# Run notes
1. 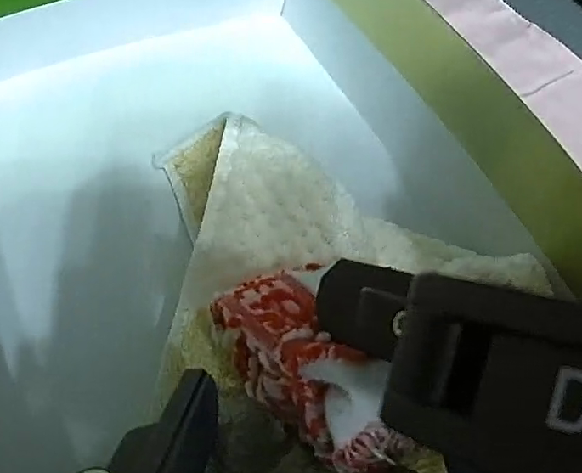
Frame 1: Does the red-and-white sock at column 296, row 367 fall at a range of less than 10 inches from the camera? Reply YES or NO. YES
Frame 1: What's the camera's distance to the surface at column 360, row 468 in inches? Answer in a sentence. That's 4.0 inches.
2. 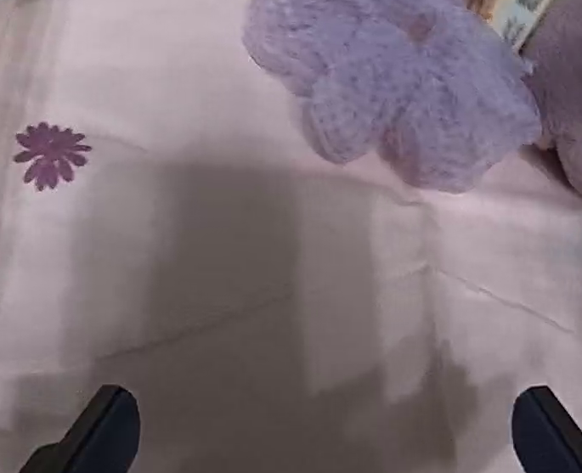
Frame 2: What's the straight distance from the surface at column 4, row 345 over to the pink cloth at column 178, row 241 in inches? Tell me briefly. Looks like 2.3 inches.
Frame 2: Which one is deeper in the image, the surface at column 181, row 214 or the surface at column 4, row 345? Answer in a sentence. The surface at column 181, row 214 is more distant.
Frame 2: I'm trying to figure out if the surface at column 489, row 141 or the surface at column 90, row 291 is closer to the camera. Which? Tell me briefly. Closer: the surface at column 90, row 291
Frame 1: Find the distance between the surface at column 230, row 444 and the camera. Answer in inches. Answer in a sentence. It's roughly 4.8 inches from the lens.
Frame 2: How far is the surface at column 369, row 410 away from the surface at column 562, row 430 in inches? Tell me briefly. Estimated: 2.7 inches.
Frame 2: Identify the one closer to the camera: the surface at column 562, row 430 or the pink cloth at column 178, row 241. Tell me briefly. The surface at column 562, row 430, it seems.
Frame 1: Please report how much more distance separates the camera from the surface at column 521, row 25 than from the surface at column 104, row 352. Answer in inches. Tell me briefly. Roughly 8.3 inches.
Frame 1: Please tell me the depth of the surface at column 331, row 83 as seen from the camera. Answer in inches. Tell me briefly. Around 9.8 inches.
